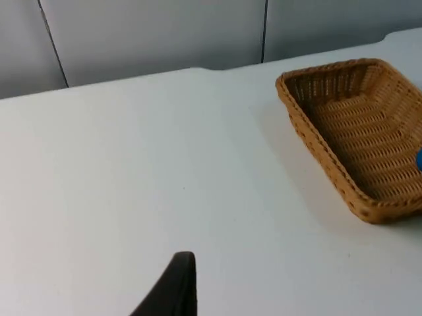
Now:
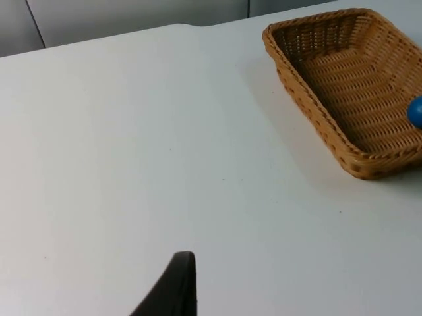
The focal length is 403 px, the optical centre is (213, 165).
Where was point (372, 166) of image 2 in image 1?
[381, 212]
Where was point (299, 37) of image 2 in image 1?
[310, 84]
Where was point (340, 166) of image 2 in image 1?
[349, 209]
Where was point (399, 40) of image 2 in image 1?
[408, 90]
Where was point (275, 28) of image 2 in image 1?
[288, 77]
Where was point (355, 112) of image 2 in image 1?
[364, 158]
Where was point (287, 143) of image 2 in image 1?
[298, 185]
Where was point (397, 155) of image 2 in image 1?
[405, 202]
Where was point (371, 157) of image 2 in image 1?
[380, 204]
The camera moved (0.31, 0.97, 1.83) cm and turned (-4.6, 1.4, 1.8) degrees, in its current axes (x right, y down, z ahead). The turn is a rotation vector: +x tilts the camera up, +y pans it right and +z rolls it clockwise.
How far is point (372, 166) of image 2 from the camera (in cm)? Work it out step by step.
Same point in image 1: (381, 212)
Lens distortion: small
Without the rotation = (381, 212) rotated by (4.6, -1.4, -1.8) degrees = (370, 174)
Shift in y = 174 - 166 = 8 px, too small to triangulate
Depth by eye ≈ 46.5 cm
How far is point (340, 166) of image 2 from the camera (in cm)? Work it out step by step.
Same point in image 1: (349, 209)
Lens distortion: small
Without the rotation = (349, 209) rotated by (4.6, -1.4, -1.8) degrees = (338, 172)
Shift in y = 172 - 166 = 6 px, too small to triangulate
Depth by eye ≈ 51.0 cm
